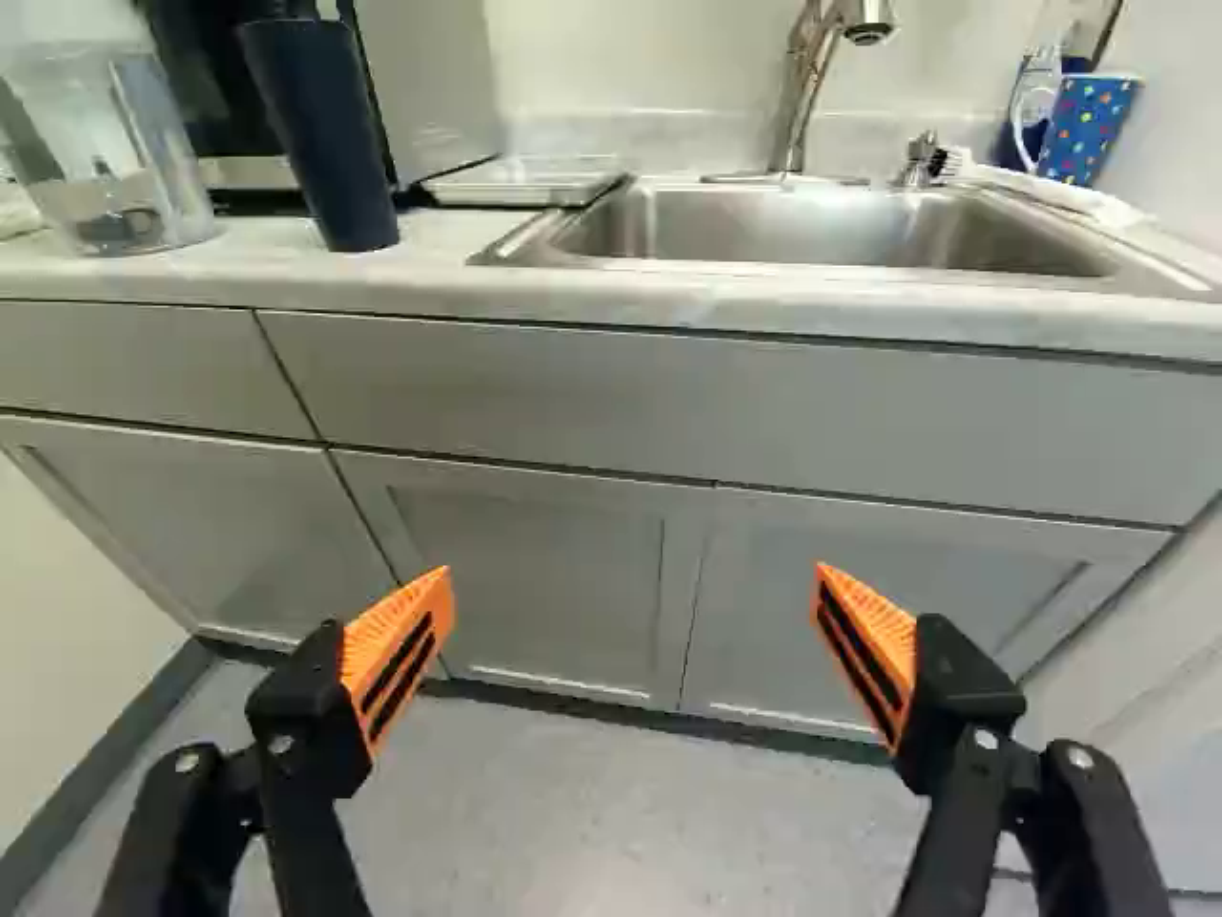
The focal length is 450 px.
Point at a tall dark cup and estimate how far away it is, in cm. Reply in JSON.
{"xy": [321, 134], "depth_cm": 36.7}
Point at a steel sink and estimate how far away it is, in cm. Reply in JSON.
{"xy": [802, 226], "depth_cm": 70.6}
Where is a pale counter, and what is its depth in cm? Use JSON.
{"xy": [449, 253], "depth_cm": 42.0}
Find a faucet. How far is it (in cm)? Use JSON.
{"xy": [802, 86], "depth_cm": 60.4}
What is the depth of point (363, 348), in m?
0.42
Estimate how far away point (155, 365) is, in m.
0.48
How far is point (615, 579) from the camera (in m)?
0.61
